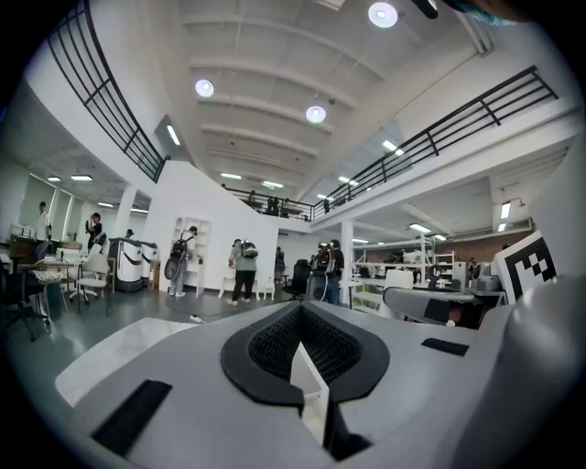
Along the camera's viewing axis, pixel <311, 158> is 619.0 cm out.
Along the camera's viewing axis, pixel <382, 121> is 286.3 cm out.
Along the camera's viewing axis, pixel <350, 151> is 419.9 cm out.
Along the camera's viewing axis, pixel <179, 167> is 312.1 cm out.
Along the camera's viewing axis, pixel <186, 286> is 300.7 cm out.
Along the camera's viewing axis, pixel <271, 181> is 801.5 cm out.
